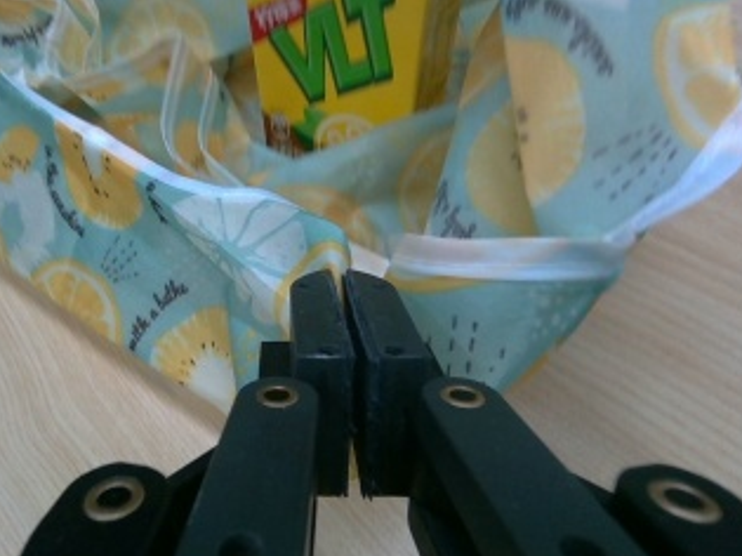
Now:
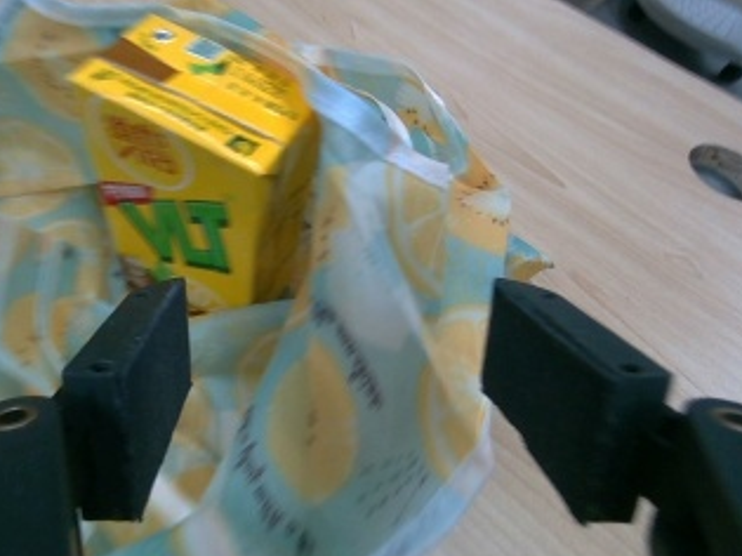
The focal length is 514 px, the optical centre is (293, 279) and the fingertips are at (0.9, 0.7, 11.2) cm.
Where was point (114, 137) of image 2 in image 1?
out of view
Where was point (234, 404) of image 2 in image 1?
[401, 225]
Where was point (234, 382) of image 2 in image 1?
[397, 205]
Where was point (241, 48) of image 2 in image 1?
out of view
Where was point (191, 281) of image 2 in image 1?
[343, 117]
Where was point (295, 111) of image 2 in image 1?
out of view
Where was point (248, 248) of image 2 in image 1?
[417, 27]
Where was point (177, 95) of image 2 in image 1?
out of view
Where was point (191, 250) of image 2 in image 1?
[348, 67]
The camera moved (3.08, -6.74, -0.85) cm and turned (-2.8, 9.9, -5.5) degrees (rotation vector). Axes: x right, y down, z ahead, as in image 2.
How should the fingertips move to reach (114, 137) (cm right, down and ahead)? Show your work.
In image 1: out of view, so can't triangulate
Estimated depth ~ 14.8 cm
Right of the camera = (x - centre x) * depth / focal length = (114 - 293) * 14.8 / 514 = -5.2 cm
Down from the camera = (y - centre y) * depth / focal length = (137 - 279) * 14.8 / 514 = -4.1 cm
Offset = (right, down, depth) - fingertips = (-5.2, -4.1, 14.8) - (0.9, 0.7, 11.2) = (-6.1, -4.8, 3.6) cm
Between the fingers? no
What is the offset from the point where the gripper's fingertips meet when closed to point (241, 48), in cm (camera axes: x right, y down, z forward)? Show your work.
In image 1: out of view, so can't triangulate
Estimated depth ~ 15.0 cm
Right of the camera = (x - centre x) * depth / focal length = (241 - 293) * 15.0 / 514 = -1.5 cm
Down from the camera = (y - centre y) * depth / focal length = (48 - 279) * 15.0 / 514 = -6.7 cm
Offset = (right, down, depth) - fingertips = (-1.5, -6.7, 15.0) - (0.9, 0.7, 11.2) = (-2.4, -7.4, 3.8) cm
Between the fingers? no
